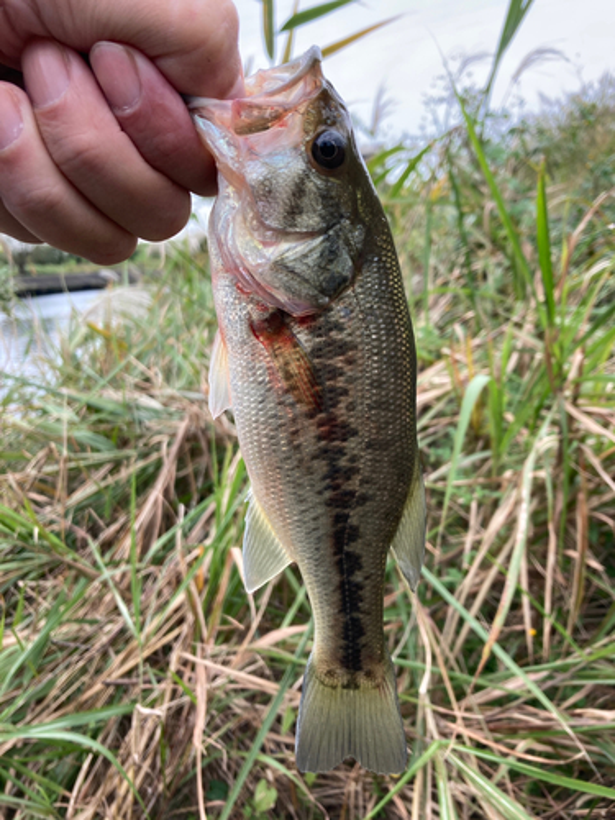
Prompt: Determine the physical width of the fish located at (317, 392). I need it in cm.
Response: 5.7 cm

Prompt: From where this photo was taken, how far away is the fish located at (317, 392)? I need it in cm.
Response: 18.2 cm

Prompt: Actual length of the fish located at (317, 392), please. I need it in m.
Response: 0.197 m

